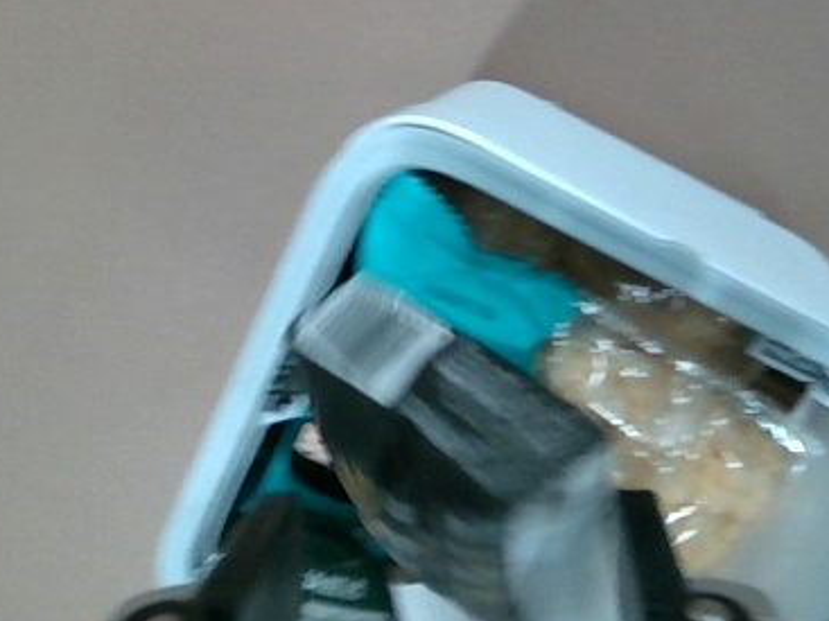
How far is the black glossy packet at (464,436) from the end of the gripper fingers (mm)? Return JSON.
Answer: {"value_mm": 22}
